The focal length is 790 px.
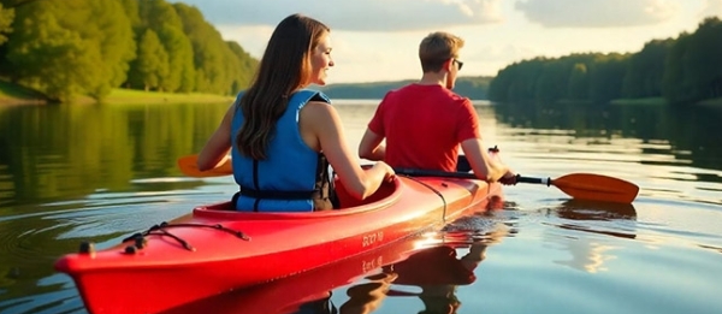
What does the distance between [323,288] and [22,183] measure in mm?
6409

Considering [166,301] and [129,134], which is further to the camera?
[129,134]

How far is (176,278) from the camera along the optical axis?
13.5ft

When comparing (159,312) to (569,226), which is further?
(569,226)

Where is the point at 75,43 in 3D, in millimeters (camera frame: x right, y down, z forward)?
(-15893, -6290, 43753)

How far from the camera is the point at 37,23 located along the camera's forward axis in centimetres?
4473

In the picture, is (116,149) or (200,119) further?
(200,119)

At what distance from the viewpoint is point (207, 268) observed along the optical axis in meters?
4.27

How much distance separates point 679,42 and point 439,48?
6957 centimetres

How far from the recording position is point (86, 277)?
11.6 ft

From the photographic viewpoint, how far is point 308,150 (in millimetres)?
4848

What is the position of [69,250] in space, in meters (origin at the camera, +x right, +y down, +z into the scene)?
(-2.16, 0.70, 5.82)

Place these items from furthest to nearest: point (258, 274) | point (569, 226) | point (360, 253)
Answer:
point (569, 226), point (360, 253), point (258, 274)

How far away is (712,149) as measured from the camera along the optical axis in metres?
16.7

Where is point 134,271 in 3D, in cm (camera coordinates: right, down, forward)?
(-109, 55, 379)

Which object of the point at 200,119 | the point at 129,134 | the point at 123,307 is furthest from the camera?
the point at 200,119

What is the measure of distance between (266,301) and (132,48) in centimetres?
5790

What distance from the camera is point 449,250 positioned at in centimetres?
602

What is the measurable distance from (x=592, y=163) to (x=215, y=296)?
1069 cm

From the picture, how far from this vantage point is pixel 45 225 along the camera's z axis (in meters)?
6.84

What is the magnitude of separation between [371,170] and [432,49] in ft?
6.34

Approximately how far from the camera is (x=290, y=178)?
4925mm

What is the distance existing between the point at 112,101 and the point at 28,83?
29.6ft
